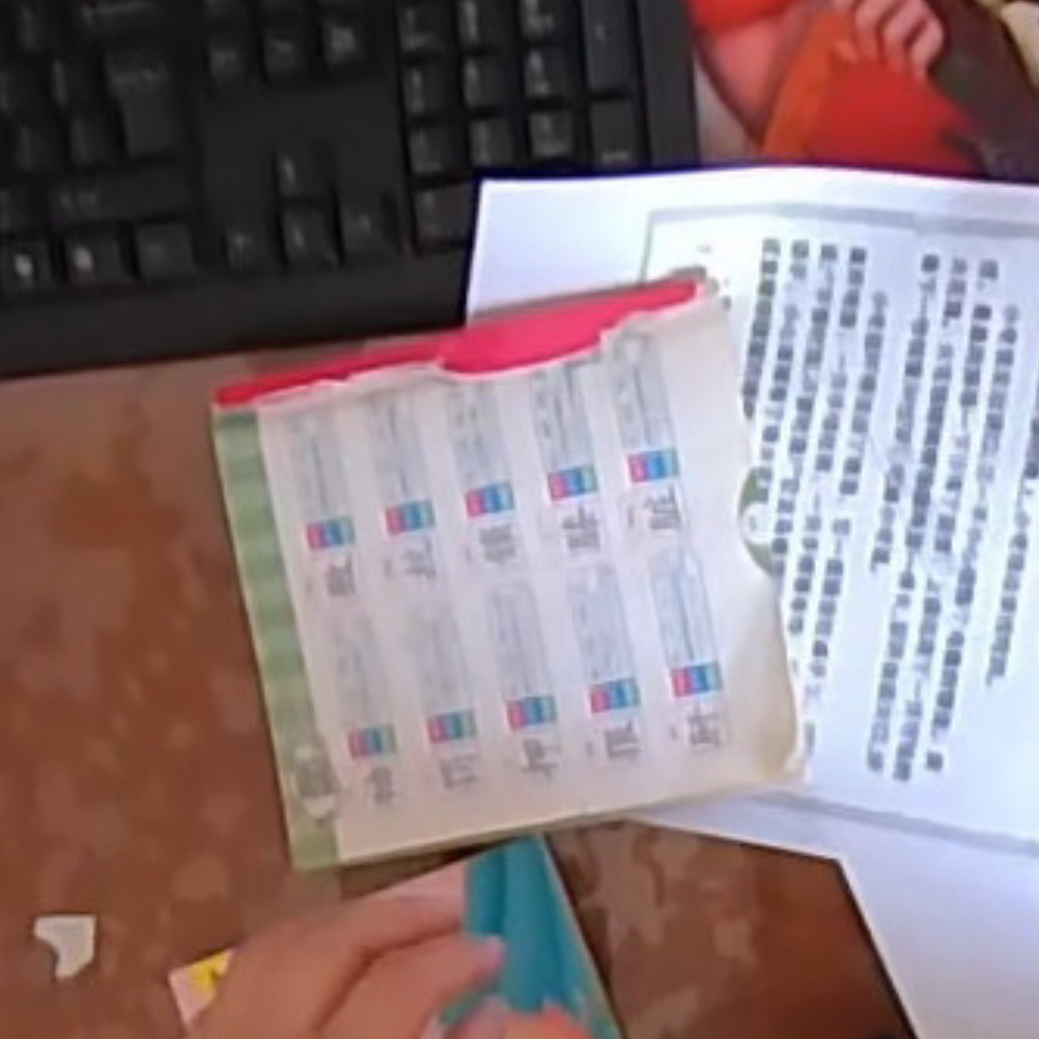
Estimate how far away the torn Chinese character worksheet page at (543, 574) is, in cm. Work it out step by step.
Opposite edges: (255, 668), (768, 570)
Physical size ≈ 16.1 cm
Size in pixels = √((768 − 255)² + (668 − 570)²) = 522 px
Focal length ≈ 1780 px
Distance = focal length × physical size ÷ size in pixels = 1780 × 16.1 ÷ 522 = 54.9 cm
